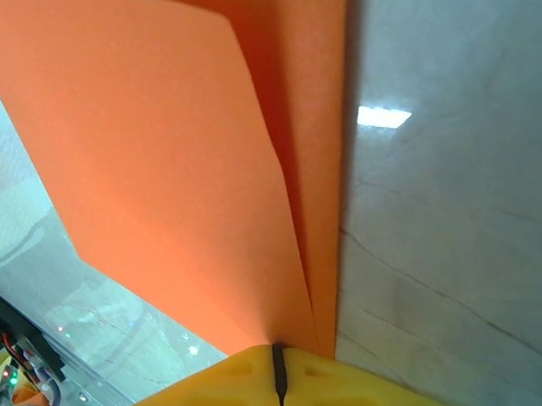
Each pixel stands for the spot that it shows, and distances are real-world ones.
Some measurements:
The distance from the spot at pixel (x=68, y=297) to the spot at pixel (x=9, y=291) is 14.9 cm.
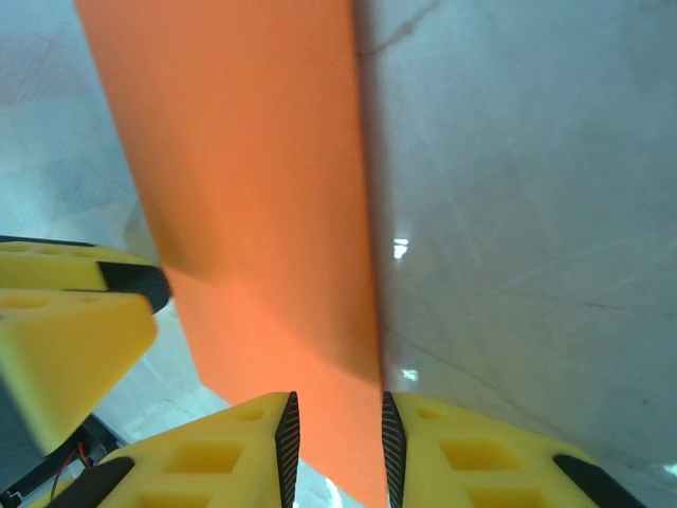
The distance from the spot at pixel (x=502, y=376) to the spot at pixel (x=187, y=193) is 9.1 cm.
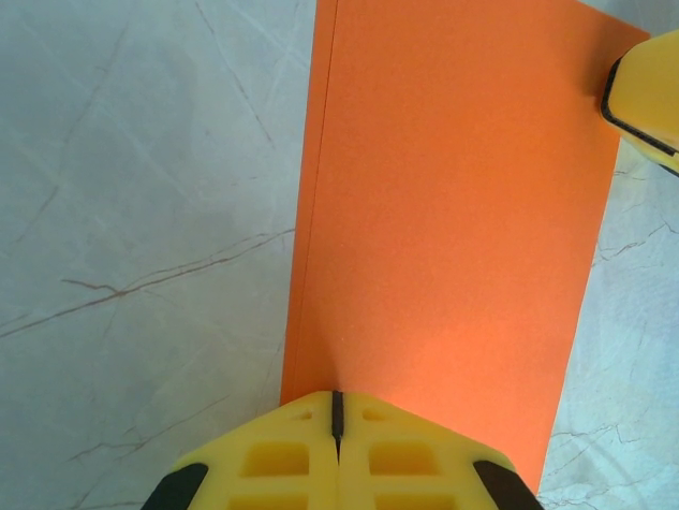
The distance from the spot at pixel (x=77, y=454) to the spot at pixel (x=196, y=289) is 3.4 cm.
